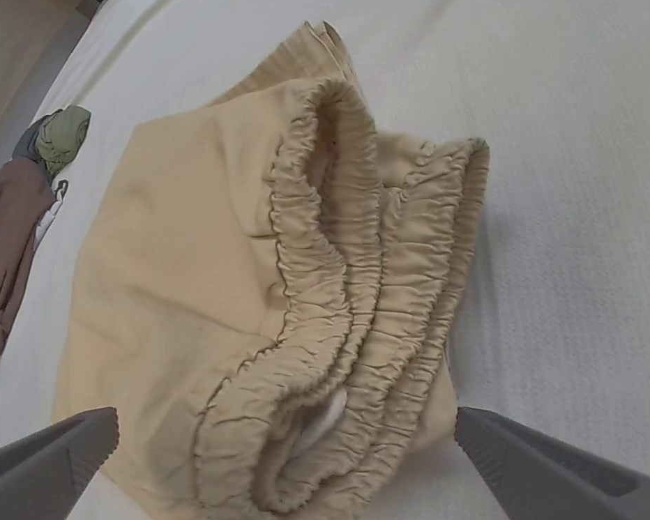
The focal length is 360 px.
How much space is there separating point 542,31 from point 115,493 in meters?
0.345

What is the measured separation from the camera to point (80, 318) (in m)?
0.172

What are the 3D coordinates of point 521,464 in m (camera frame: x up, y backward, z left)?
(-0.046, -0.071, -0.045)

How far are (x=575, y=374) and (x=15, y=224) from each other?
602 mm

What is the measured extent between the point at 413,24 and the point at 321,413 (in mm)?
207

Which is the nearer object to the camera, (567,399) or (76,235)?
(567,399)

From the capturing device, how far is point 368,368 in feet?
0.376

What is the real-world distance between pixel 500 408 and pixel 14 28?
142.3 centimetres

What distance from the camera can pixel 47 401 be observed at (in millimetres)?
253

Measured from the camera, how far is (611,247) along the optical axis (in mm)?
106

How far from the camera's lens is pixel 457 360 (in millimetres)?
122

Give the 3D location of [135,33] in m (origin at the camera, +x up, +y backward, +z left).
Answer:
(0.398, -0.507, 0.327)

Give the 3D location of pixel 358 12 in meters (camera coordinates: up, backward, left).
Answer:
(0.168, -0.215, -0.026)

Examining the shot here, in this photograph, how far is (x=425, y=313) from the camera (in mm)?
117

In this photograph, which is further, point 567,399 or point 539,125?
point 539,125

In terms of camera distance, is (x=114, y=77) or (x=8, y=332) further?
(x=114, y=77)

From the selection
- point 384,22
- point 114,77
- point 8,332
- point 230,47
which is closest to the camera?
point 384,22

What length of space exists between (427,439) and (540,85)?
14.8 cm

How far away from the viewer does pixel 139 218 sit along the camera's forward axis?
204 mm

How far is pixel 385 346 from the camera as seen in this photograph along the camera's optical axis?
11.8 cm

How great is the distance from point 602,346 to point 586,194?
2.09 inches

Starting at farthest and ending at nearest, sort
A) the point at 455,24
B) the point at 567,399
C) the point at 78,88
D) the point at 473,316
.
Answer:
the point at 78,88, the point at 455,24, the point at 473,316, the point at 567,399

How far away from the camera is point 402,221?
0.419 ft
